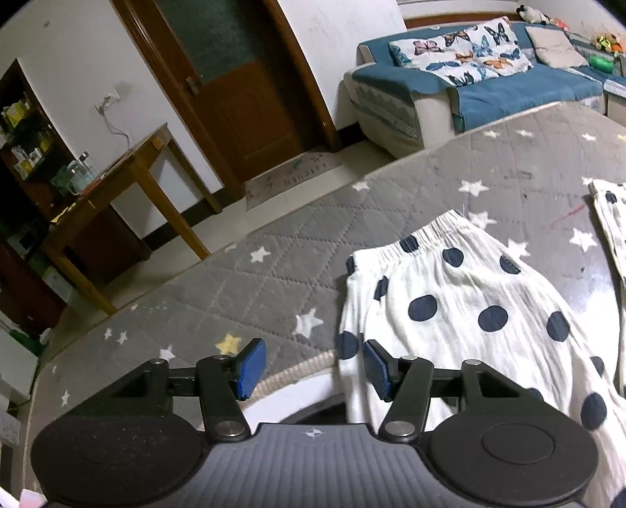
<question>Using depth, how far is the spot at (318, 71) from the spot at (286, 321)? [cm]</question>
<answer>about 185.8 cm</answer>
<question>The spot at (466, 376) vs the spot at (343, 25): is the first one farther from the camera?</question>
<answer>no</answer>
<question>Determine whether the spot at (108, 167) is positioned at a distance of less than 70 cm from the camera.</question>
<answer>no</answer>
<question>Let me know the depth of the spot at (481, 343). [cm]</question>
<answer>about 14.9 cm</answer>
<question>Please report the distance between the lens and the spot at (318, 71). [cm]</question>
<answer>about 152.5 cm</answer>
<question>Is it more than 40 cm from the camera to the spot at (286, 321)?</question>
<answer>no</answer>
